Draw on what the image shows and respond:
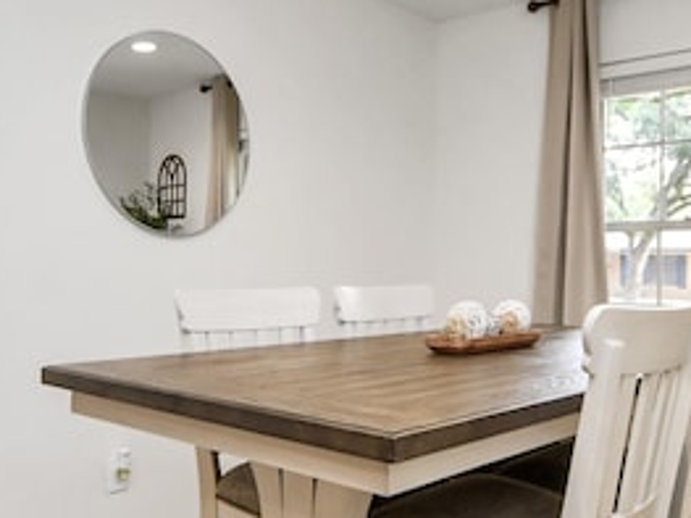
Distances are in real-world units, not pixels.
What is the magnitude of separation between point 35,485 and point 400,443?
187cm

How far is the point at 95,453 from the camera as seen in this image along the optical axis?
2596 millimetres

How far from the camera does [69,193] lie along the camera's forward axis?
8.35 ft

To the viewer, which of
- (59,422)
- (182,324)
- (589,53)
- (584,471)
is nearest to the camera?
(584,471)

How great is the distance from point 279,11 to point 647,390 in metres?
2.48

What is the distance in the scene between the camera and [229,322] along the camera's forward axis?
206cm

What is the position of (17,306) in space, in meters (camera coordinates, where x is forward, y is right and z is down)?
(2.40, -1.03, 0.15)

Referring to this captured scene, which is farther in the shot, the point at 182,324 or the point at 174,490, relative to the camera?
the point at 174,490

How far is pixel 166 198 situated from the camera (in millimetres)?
2842

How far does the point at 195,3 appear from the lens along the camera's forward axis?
9.66ft

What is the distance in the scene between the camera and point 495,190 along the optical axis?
12.9 feet

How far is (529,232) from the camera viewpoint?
381cm

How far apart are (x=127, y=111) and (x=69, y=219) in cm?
44

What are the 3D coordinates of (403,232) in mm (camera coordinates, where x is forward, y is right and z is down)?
(3952, 284, -133)

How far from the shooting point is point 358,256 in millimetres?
3686

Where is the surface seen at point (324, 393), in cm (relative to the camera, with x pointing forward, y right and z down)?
(129, -4, 22)

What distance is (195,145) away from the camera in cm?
294

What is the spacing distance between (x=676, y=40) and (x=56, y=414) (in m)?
2.88

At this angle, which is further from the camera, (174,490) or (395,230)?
(395,230)

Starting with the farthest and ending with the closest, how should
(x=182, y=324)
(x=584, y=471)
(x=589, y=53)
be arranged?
(x=589, y=53) > (x=182, y=324) > (x=584, y=471)

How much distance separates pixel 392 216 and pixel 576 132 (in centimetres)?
94

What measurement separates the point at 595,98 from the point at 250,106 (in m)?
1.53

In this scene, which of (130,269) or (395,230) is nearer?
(130,269)
